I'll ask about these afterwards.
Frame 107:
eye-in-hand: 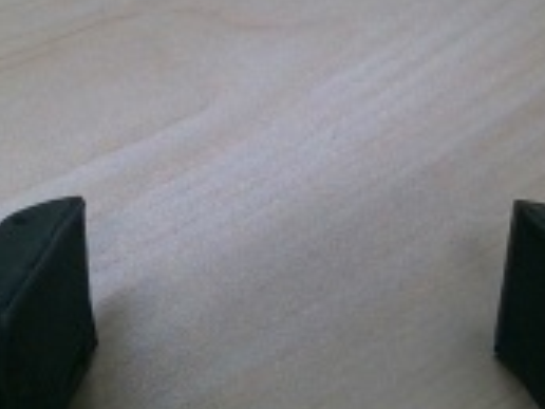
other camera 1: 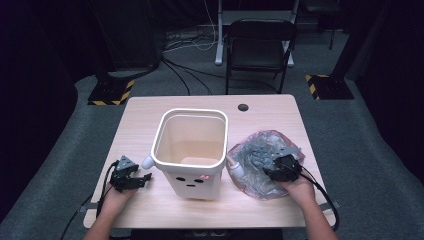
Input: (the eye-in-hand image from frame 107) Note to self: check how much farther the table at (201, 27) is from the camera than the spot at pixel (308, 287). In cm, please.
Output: Looks like 2.7 cm.
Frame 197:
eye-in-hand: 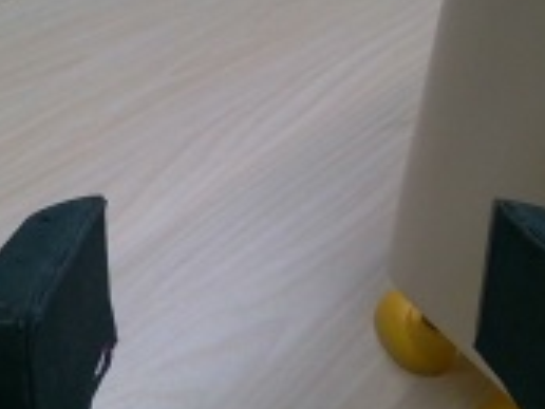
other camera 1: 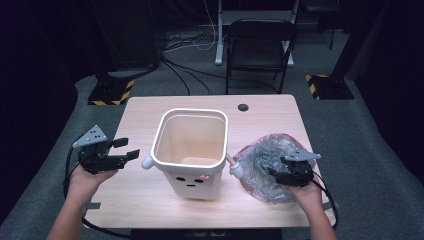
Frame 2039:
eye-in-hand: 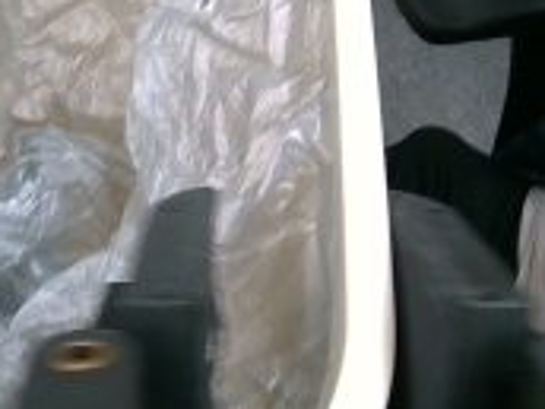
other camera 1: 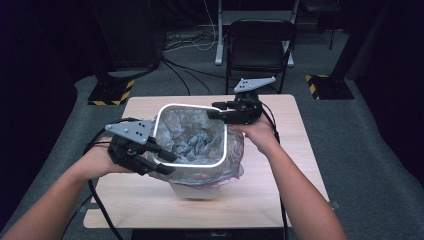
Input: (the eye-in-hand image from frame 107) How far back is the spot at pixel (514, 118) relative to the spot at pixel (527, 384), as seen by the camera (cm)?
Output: 3.2 cm more distance.
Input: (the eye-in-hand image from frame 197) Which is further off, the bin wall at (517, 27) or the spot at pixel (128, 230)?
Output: The spot at pixel (128, 230) is farther.
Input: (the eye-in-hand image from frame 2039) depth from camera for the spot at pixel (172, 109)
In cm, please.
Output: Close to 13.3 cm.
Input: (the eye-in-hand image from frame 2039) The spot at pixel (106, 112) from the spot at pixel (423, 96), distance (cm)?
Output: ~116.1 cm
